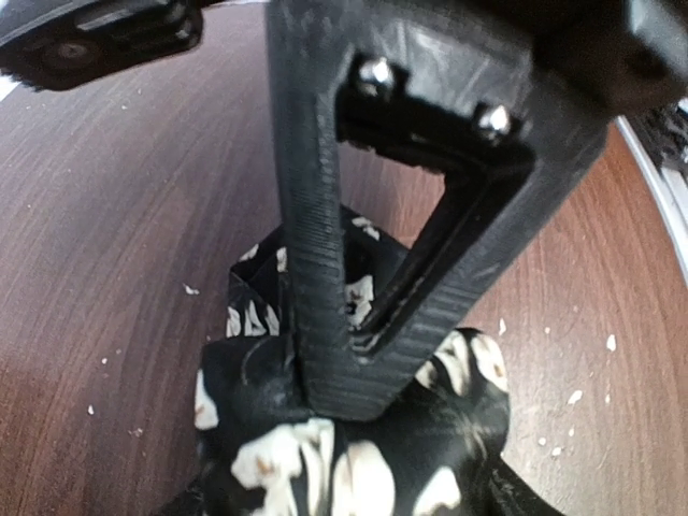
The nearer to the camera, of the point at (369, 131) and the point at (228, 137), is the point at (369, 131).
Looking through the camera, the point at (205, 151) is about 0.189m away.
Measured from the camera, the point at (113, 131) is 0.210m away.
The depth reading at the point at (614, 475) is 0.096m.
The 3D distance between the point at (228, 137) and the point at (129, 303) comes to 0.112m.
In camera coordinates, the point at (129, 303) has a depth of 0.137m.
